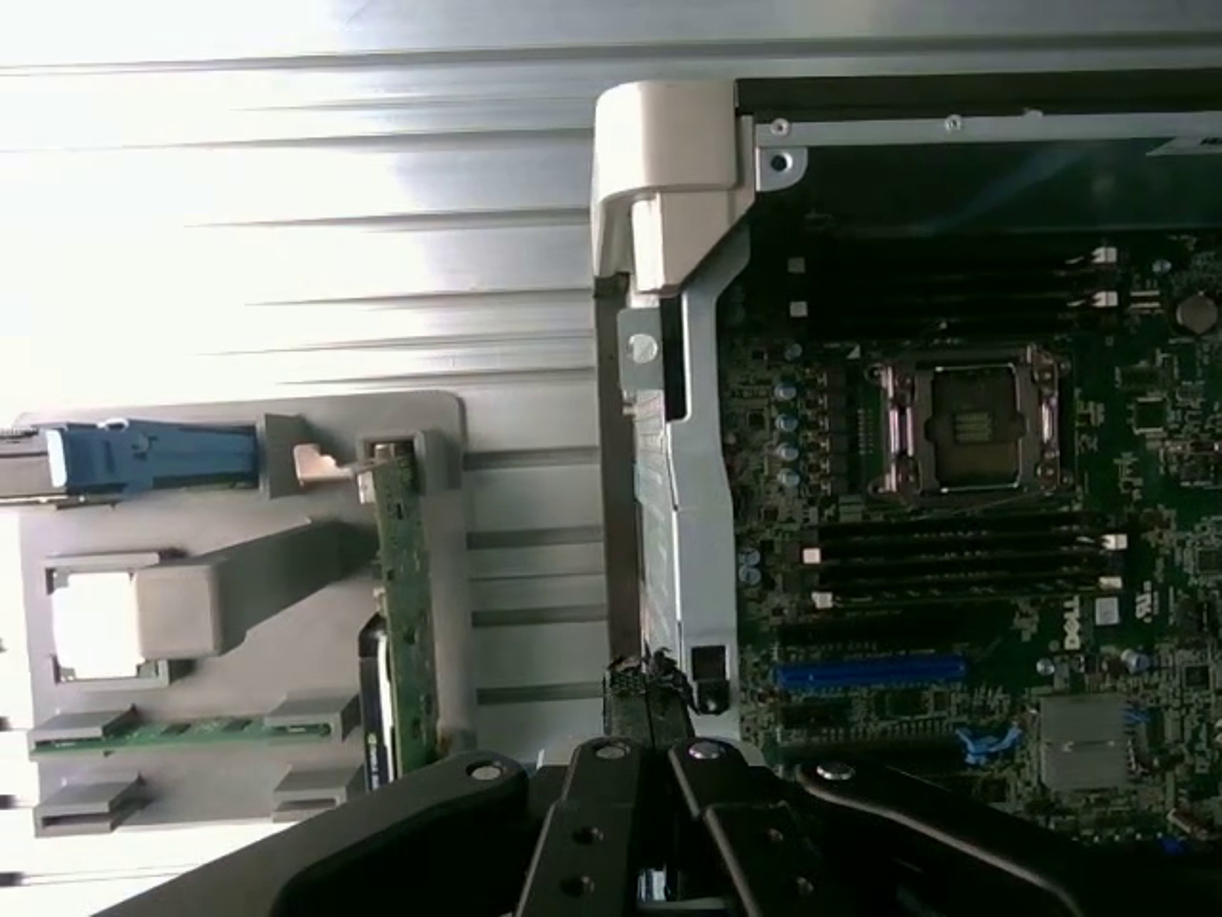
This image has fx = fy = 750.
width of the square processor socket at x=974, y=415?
Best guess: 3.4 inches.

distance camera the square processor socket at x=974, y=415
Depth: 14.3 inches.

